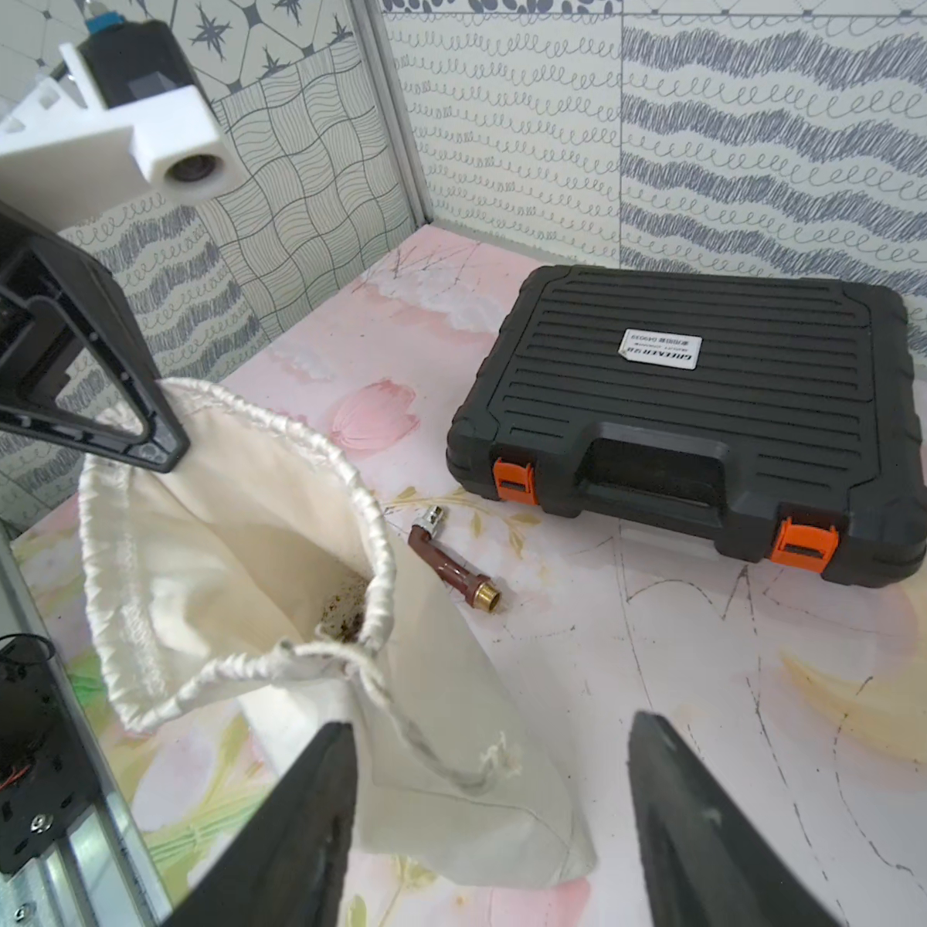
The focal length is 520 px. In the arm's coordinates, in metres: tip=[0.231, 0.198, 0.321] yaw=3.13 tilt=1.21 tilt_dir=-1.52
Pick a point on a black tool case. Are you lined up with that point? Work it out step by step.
Black tool case: at (755, 449)
Going straight down, the gripper lands at: (569, 899)
Offset right in the image ≈ 0.169 m
Offset up in the image ≈ 0.248 m
Image right, in the arm's axes = (cos(yaw), sin(yaw)) = (cos(3.13), sin(3.13)) = (-1.000, 0.012)
Image up, in the arm's axes = (-sin(yaw), cos(yaw)) = (-0.012, -1.000)
Move = offset right × image right + offset up × image up = 0.169 × (-1.000, 0.012) + 0.248 × (-0.012, -1.000) = (-0.172, -0.246) m
New position = tip + move = (0.231, 0.198) + (-0.172, -0.246) = (0.059, -0.048) m
Length of the move = √((-0.172)² + (-0.246)²) = 0.300 m
Lined up (within 0.02 m)? 0.300 ≥ 0.02, so no
